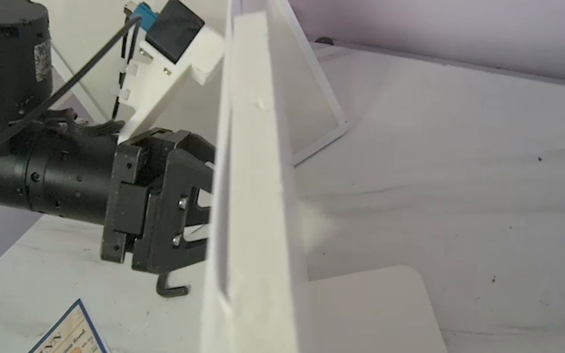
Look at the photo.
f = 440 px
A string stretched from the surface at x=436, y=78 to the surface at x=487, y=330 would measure 27.3 cm.
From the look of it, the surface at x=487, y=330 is 32.5 cm from the camera.
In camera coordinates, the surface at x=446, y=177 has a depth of 41.7 cm.
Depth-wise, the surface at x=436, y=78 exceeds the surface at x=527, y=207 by 13.4 cm.
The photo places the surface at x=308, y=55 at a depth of 46.5 cm.
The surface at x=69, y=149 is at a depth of 26.4 cm.
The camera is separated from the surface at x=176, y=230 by 25.1 cm.
